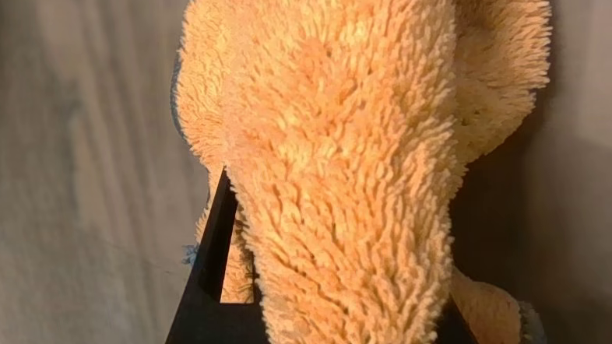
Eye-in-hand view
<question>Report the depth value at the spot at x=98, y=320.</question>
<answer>Around 0.247 metres</answer>
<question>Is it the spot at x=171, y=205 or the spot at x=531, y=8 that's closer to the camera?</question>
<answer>The spot at x=531, y=8</answer>
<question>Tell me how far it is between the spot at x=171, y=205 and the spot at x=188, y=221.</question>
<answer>Around 0.009 metres</answer>
